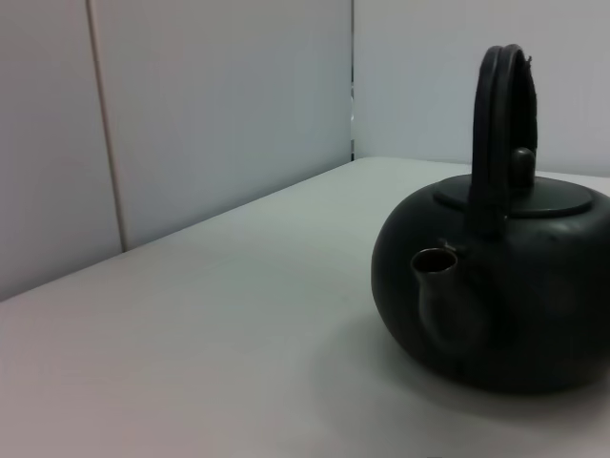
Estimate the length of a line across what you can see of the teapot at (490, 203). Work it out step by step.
True size ≈ 15.3 cm
Opposite edges: (490, 49), (490, 390)
Apparent size = 390 - 49 = 341 px
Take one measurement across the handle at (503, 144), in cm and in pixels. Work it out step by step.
True size ≈ 8.6 cm
Opposite edges: (497, 238), (511, 44)
Apparent size = √((511 - 497)² + (238 - 44)²) = 195 px
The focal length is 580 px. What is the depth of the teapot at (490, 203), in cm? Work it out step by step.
Distance from the camera = focal length × true size / apparent size = 580 × 15.3 / 341 = 26.0 cm
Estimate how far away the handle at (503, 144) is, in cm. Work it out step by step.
Distance from the camera = focal length × true size / apparent size = 580 × 8.6 / 195 = 25.6 cm
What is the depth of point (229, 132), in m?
0.576
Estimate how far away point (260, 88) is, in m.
0.608
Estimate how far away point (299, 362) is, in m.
0.310
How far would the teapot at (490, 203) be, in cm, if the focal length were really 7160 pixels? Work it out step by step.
Distance from the camera = focal length × true size / apparent size = 7160 × 15.3 / 341 = 321.3 cm
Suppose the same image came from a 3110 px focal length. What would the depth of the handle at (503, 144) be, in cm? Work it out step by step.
Distance from the camera = focal length × true size / apparent size = 3110 × 8.6 / 195 = 137.2 cm
